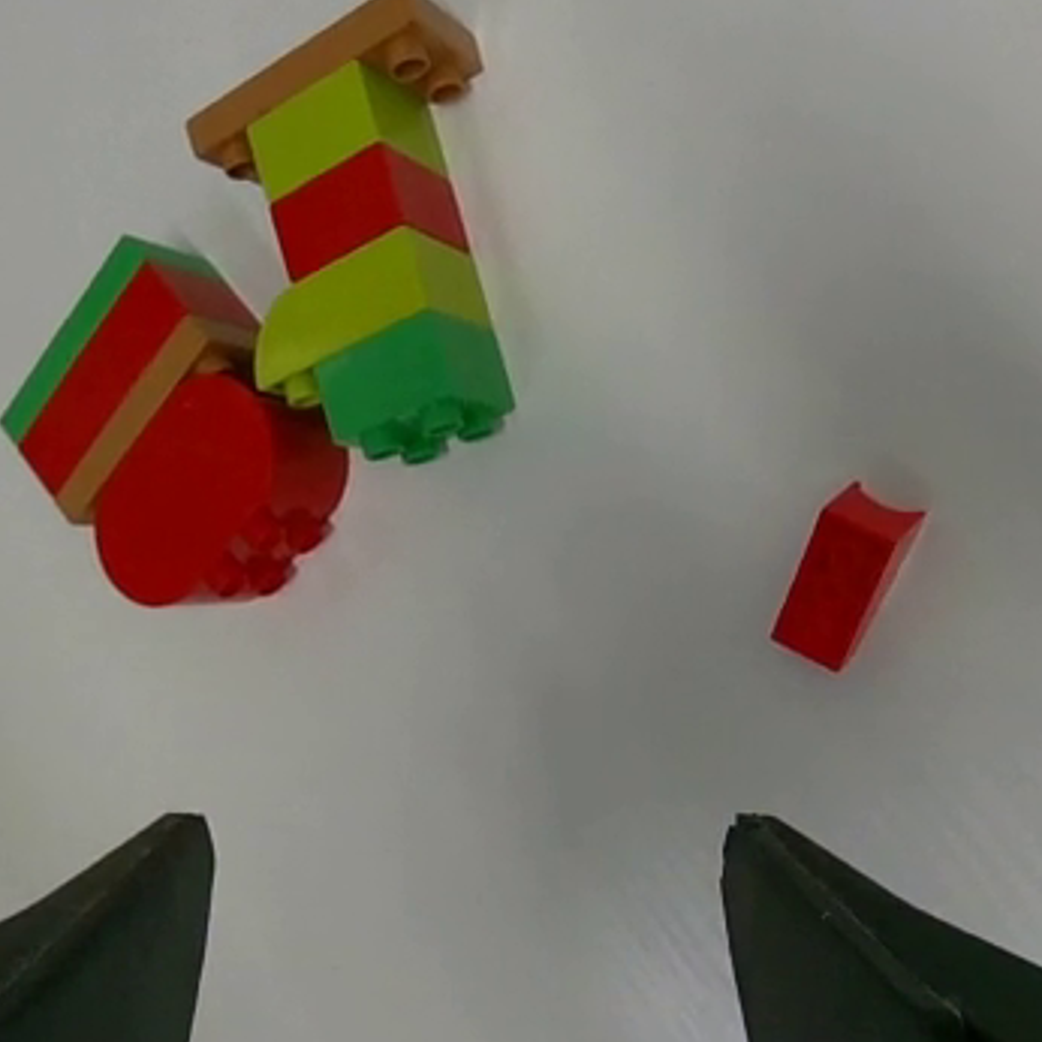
Is the red lego at pixel (862, 537)'s pixel column index in the image higher than the yellow-green brick at pixel (399, 278)'s?
yes
For someone facing the lens head-on, which arm, left or right, could reach the red lego at pixel (862, 537) without crossing their body?
left
If someone looks at this photo as it is, which side, left or right, should they search for the green brick at pixel (353, 112)?
left
